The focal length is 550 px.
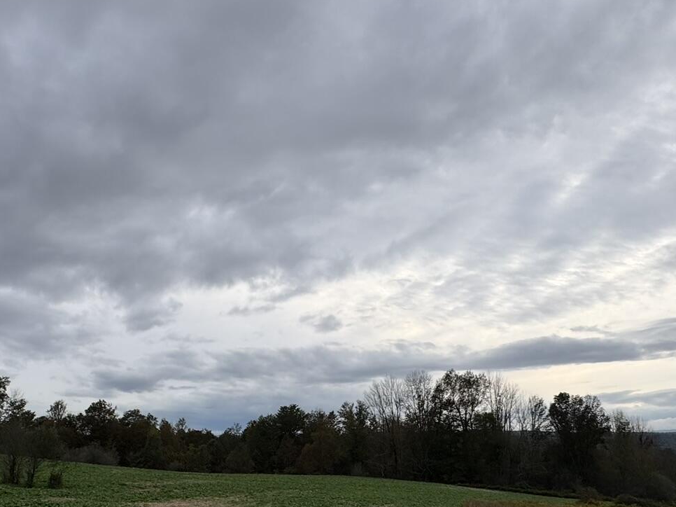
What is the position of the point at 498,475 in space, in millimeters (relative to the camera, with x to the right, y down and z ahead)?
(20632, 29692, 68183)

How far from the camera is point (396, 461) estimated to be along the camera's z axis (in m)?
74.3

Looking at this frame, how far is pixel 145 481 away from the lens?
39474 mm

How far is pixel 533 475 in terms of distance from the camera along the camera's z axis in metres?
68.4

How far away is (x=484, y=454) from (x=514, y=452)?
14.7ft

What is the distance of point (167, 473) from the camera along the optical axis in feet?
175

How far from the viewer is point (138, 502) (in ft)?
83.7

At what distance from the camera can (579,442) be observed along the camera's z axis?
7032 cm

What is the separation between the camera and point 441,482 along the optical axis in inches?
2556

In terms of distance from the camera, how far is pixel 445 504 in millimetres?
34969

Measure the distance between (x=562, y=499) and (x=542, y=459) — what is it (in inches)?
827

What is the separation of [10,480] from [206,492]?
11530mm

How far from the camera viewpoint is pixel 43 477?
34112mm

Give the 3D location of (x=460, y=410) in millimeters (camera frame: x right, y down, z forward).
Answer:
(17236, 23547, 76354)

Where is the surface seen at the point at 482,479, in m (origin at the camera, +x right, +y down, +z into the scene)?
(18.37, 29.93, 67.34)
